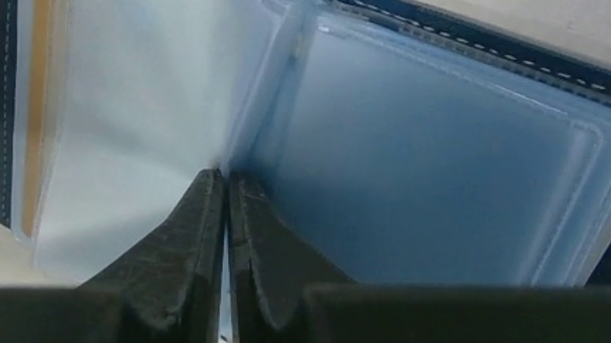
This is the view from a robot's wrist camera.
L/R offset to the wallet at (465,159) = right by 48 millimetres
